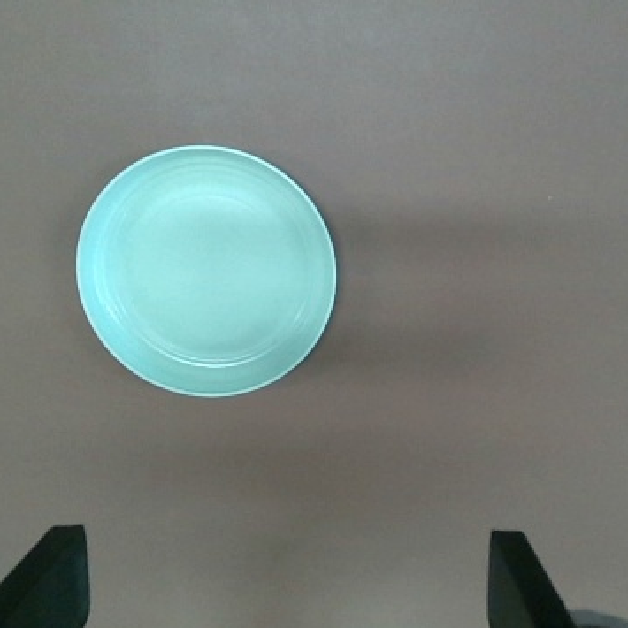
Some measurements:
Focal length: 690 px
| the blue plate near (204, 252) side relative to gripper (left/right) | Left. |
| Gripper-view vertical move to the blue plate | Up. |
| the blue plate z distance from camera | 54.1cm. |
